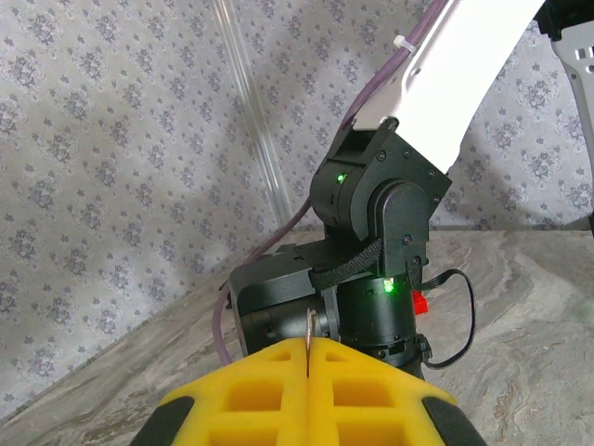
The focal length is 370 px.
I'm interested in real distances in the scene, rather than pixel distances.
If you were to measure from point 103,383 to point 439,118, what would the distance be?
23.89 inches

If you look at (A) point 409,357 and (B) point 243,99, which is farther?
(B) point 243,99

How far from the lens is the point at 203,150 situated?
88.6 centimetres

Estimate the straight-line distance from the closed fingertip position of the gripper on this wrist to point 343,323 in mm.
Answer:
160

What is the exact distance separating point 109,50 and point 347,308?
2.425 ft

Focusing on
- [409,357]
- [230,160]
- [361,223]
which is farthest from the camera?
[230,160]

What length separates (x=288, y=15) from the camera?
0.84m

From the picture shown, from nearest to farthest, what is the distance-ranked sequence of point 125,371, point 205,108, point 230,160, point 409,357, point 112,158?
point 409,357 < point 125,371 < point 112,158 < point 205,108 < point 230,160

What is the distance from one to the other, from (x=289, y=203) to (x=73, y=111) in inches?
22.87

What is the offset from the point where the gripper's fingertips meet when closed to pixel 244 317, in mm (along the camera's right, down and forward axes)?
(-36, 21, 126)

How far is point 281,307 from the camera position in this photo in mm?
225

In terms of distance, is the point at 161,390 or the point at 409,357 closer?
the point at 409,357

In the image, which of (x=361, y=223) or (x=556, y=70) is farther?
(x=556, y=70)

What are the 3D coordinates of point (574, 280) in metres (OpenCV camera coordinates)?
(0.378, 0.078, 0.498)

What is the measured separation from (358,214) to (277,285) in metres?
0.07

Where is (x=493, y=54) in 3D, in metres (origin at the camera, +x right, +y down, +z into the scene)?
(0.122, -0.108, 0.230)

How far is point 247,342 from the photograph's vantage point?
0.22 meters

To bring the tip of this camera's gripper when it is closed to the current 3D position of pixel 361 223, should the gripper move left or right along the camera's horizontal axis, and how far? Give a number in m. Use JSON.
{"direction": "right", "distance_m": 0.034}

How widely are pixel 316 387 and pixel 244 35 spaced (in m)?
1.01

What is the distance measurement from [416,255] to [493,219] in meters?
0.64

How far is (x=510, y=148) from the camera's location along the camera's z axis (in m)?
0.70

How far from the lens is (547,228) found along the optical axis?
718 mm

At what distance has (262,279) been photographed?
0.22m

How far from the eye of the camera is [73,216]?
2.140 ft

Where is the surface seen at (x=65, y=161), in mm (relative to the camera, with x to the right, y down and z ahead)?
(-422, -112, 644)

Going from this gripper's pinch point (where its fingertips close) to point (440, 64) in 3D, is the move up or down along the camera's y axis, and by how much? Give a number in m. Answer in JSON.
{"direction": "up", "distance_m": 0.132}

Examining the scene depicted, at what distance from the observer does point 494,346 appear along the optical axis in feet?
1.40
